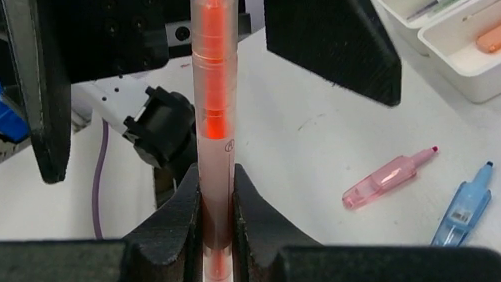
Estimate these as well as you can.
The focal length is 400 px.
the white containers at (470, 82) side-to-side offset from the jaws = right 257 millimetres
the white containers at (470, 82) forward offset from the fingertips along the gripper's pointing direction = 203 millimetres
